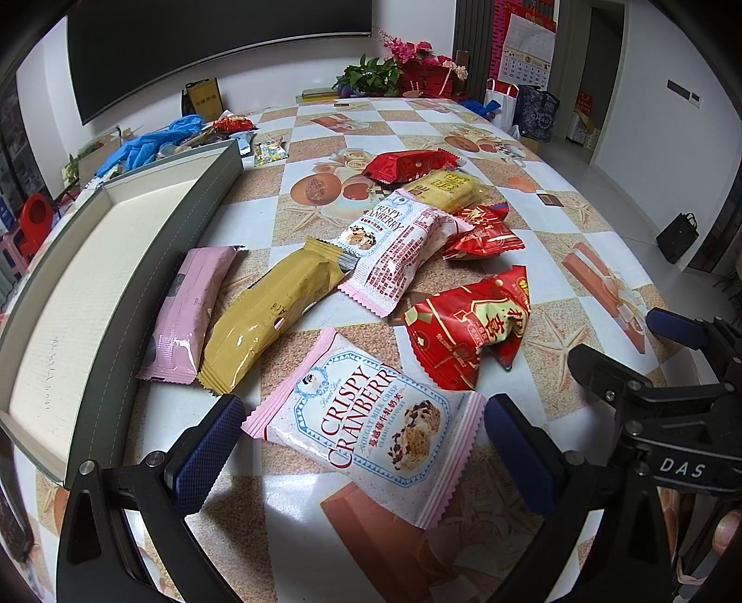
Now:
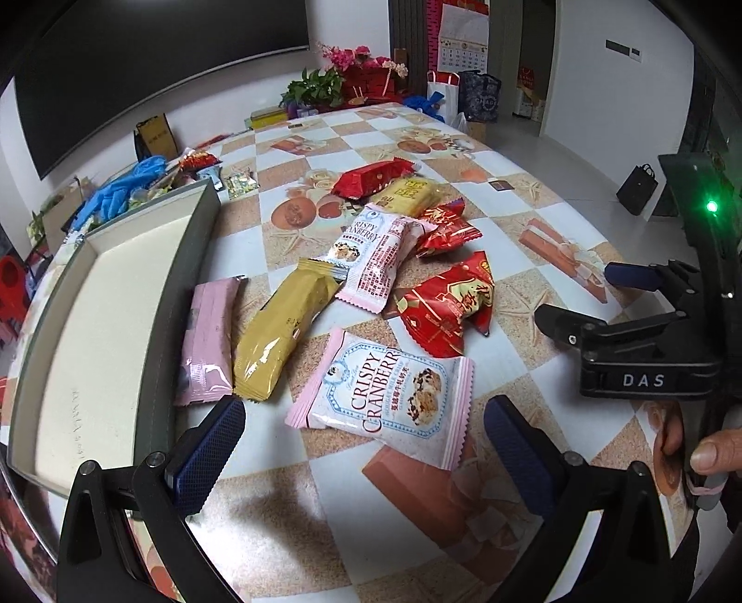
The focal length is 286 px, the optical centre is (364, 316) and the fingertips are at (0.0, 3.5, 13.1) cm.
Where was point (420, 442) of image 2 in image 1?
[396, 490]
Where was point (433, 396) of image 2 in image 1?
[426, 437]
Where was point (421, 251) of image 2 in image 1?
[450, 252]
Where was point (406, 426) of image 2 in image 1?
[382, 468]
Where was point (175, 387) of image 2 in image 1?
[142, 357]
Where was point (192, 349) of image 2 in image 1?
[166, 318]
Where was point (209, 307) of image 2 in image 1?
[194, 276]
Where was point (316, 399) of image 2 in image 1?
[281, 409]
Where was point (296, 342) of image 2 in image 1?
[279, 333]
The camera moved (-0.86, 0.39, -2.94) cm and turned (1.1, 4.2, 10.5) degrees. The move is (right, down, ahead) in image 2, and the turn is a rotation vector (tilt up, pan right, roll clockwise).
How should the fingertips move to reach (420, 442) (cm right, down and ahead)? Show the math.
Same point in image 1: (396, 490)
Lens distortion: too large to triangulate
Depth by eye ~ 11.1 cm
Right of the camera ~ 2.4 cm
Down from the camera ~ 5.3 cm
Offset = (right, down, depth) - fingertips = (2.4, 5.3, 11.1) - (0.0, 3.5, 13.1) = (2.4, 1.8, -2.0) cm
Would closing now pinch that exact spot? maybe
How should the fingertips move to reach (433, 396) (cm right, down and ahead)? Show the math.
Same point in image 1: (426, 437)
Lens distortion: too large to triangulate
Depth by eye ~ 12.1 cm
Right of the camera ~ 3.1 cm
Down from the camera ~ 3.5 cm
Offset = (right, down, depth) - fingertips = (3.1, 3.5, 12.1) - (0.0, 3.5, 13.1) = (3.1, 0.0, -1.0) cm
Would closing now pinch that exact spot? maybe
